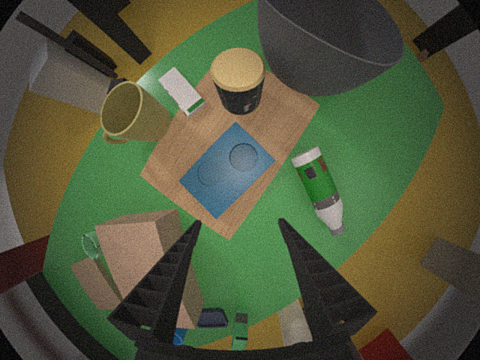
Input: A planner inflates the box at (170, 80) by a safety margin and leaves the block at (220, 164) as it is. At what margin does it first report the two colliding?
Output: 2.7 in
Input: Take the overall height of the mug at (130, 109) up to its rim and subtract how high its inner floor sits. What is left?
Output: 4.3 in
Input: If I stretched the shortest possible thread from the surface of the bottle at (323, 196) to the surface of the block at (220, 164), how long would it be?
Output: 1.0 in
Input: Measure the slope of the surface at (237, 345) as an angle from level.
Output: 0 deg
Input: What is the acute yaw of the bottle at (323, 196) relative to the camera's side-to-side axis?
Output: 62 deg
